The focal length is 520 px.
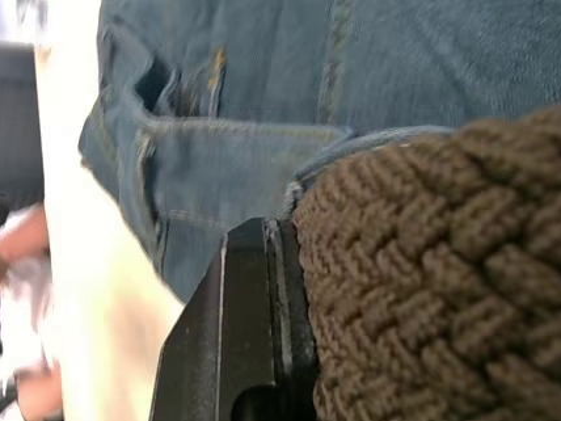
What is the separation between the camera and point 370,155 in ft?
0.213

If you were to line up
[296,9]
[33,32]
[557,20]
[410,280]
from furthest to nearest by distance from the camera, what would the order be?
1. [33,32]
2. [296,9]
3. [557,20]
4. [410,280]

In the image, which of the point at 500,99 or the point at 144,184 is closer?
the point at 500,99

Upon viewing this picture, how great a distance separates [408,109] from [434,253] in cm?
10.3

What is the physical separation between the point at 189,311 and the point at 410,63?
0.113 m

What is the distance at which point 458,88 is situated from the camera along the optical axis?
0.451 ft

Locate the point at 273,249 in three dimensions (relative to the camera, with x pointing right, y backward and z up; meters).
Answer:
(-0.001, -0.071, -0.005)

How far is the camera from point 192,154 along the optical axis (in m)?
0.229

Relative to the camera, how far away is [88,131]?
35.6cm

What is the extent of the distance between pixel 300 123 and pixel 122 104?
0.482 ft

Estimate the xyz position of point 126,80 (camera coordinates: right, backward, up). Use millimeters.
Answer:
(-93, -309, 78)

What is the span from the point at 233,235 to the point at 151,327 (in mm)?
297

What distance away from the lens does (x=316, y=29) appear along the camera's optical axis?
7.29 inches

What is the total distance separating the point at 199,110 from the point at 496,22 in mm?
153

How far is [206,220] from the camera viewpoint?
228 millimetres

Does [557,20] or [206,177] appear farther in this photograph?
[206,177]

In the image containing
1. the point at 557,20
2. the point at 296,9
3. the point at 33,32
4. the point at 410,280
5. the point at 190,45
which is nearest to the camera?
the point at 410,280

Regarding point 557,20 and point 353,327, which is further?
point 557,20

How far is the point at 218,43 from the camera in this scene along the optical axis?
0.240 m

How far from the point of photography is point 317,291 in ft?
0.206

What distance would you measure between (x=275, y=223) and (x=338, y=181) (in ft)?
0.047

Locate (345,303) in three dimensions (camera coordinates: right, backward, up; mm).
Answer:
(7, -59, -11)

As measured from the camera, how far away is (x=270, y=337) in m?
0.059
